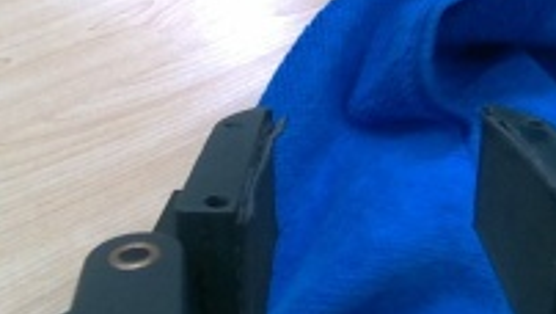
Query: Which is closest to the camera between the spot at (x=81, y=67) and the spot at (x=392, y=17)?
Result: the spot at (x=392, y=17)
Query: Which is closest to the camera between the spot at (x=455, y=263) and the spot at (x=290, y=191)?
Result: the spot at (x=455, y=263)
Query: Which is closest to the camera between the spot at (x=196, y=205) and the spot at (x=383, y=111)?
Result: the spot at (x=196, y=205)
